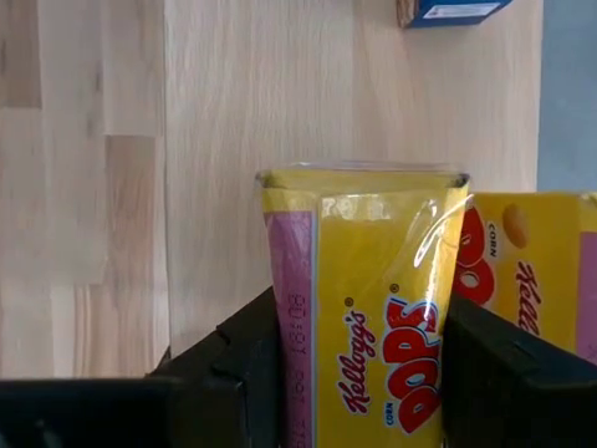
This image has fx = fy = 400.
The distance between the lens and the spot at pixel (144, 74) is 32.6 centimeters.
The distance between the lens and the spot at pixel (10, 309) is 32.5 centimeters.
The distance between the lens and the spot at pixel (496, 362) is 6.2 centimeters.
The distance between the lens and the spot at pixel (545, 269) is 10.0 centimeters.
The distance between the lens and the spot at pixel (343, 270) is 7.3 centimeters.
The distance between the lens and the spot at pixel (255, 125) is 19.6 centimeters.
The spot at pixel (457, 329) has a depth from the camera of 7.5 centimeters.
